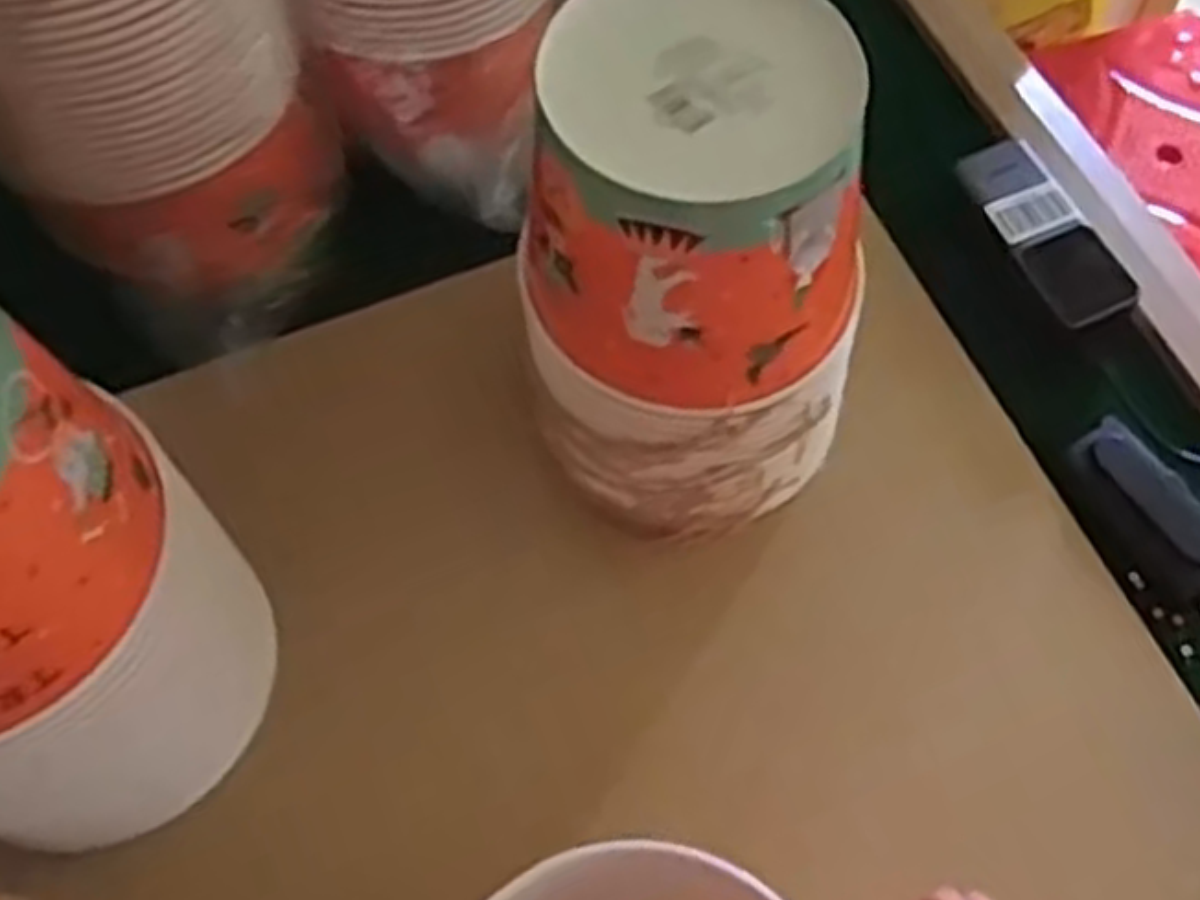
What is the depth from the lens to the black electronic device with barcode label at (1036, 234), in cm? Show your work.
Opposite edges: (985, 147), (1107, 319)
True span across the view ≈ 12.3 cm
Span in the image = √((1107 − 985)² + (319 − 147)²) = 211 px
Focal length ≈ 1290 px
Distance from the camera = focal length × true span / span in the image = 1290 × 12.3 / 211 = 75.2 cm
